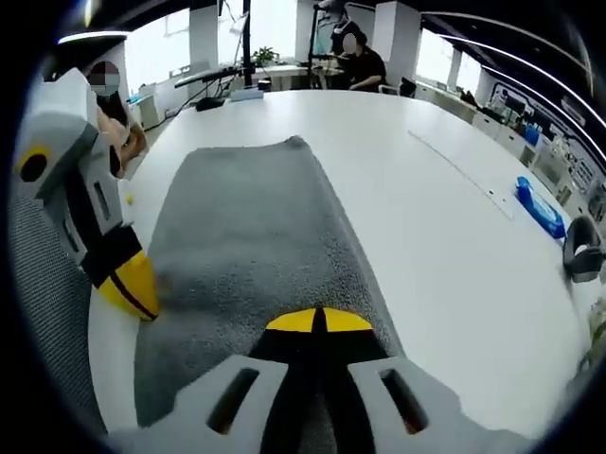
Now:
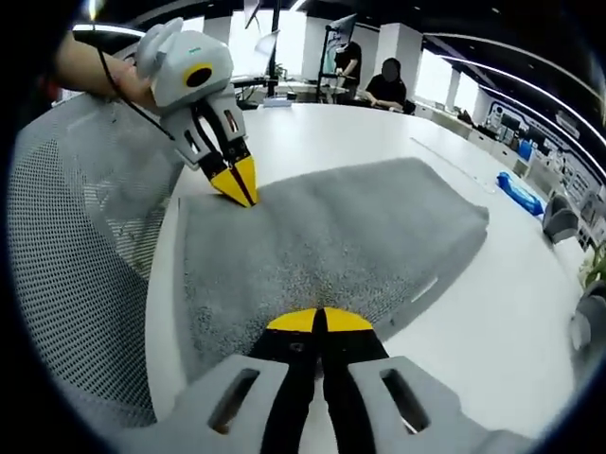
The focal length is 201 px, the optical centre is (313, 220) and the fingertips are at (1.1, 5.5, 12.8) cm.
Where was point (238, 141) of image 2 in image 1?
[116, 233]
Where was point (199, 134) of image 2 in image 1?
[73, 225]
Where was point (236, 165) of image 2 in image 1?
[117, 271]
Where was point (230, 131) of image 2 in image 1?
[103, 219]
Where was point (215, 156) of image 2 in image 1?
[93, 258]
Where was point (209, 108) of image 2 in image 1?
[81, 180]
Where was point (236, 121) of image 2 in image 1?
[107, 201]
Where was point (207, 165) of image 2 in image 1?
[90, 271]
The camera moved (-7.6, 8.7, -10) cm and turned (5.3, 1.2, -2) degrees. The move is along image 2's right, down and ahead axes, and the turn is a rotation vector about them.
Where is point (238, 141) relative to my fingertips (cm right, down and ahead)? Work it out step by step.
Same point in image 1: (116, 233)
Lens distortion: too large to triangulate
Depth ≈ 18.0 cm
Right of the camera ≈ -7.6 cm
Down from the camera ≈ -7.9 cm
From the fingertips = (right, down, depth) − fingertips = (-7.6, -7.9, 18.0) − (1.1, 5.5, 12.8) = (-8.7, -13.4, 5.2) cm
Between the fingers? no
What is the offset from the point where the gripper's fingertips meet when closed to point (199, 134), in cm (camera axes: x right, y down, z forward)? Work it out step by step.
Same point in image 1: (73, 225)
Lens distortion: too large to triangulate
Depth ≈ 15.7 cm
Right of the camera ≈ -11.0 cm
Down from the camera ≈ -8.2 cm
From the fingertips = (right, down, depth) − fingertips = (-11.0, -8.2, 15.7) − (1.1, 5.5, 12.8) = (-12.1, -13.7, 2.9) cm
Between the fingers? no
